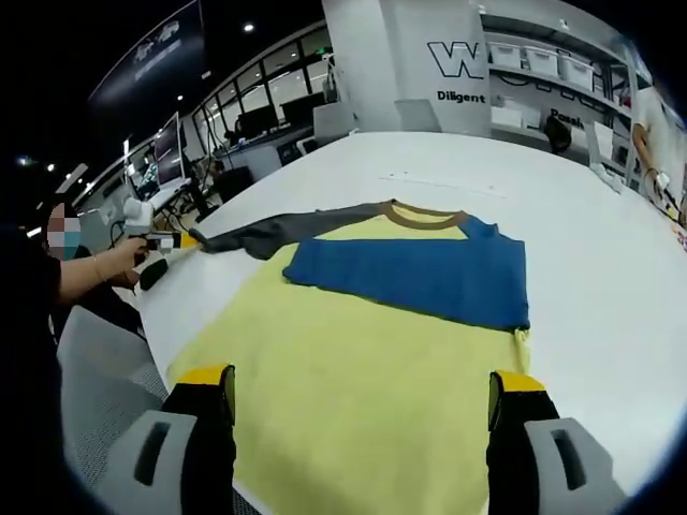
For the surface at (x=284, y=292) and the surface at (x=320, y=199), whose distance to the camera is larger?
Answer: the surface at (x=320, y=199)
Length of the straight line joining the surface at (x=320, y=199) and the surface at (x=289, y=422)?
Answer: approximately 424 millimetres
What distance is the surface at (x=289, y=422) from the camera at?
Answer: approximately 158 millimetres
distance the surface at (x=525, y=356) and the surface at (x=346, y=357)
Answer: approximately 172 millimetres
